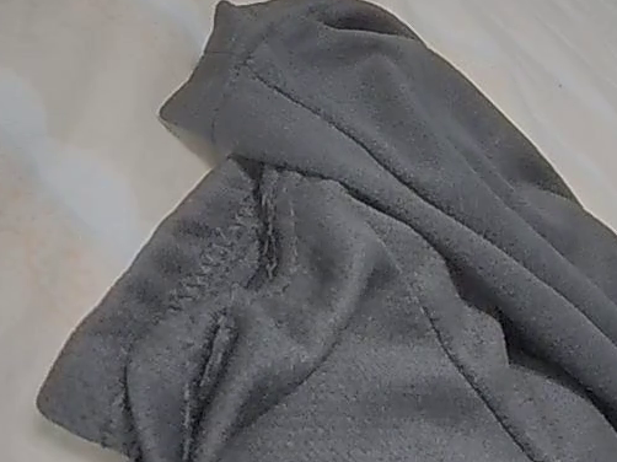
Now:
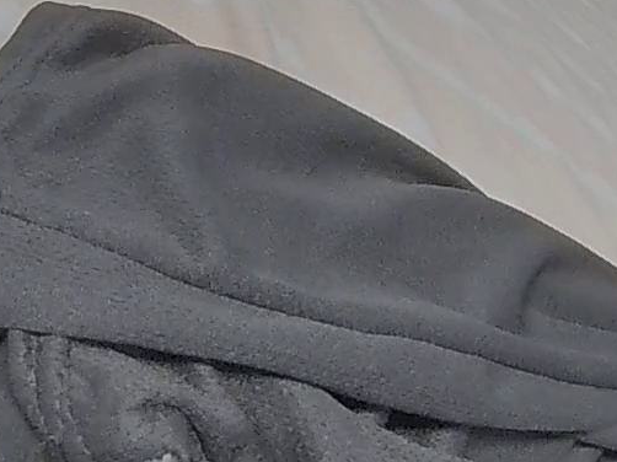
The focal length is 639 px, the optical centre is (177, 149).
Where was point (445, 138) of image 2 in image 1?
hidden
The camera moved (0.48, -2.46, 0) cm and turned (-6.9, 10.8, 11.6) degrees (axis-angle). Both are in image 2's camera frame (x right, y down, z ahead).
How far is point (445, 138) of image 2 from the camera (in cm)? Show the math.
Same point in image 1: hidden, so can't triangulate
Depth by eye ≈ 26.5 cm
